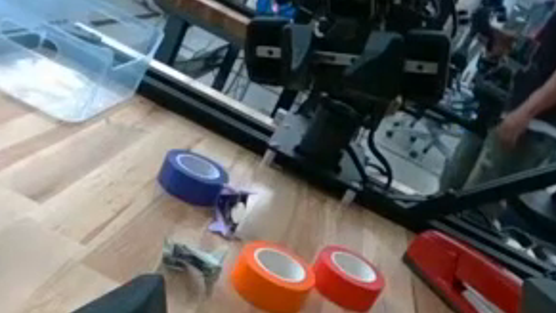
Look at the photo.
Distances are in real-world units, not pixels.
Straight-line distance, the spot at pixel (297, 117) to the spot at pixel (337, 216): 7.1 in.
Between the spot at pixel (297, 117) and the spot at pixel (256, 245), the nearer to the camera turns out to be the spot at pixel (256, 245).
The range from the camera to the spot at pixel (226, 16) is 62.3 in.
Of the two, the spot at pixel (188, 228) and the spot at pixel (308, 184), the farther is the spot at pixel (308, 184).
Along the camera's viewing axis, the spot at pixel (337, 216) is 27.5 in out.
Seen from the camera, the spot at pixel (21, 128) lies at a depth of 21.6 in.
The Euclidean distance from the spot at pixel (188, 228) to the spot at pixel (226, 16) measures 45.0 in.
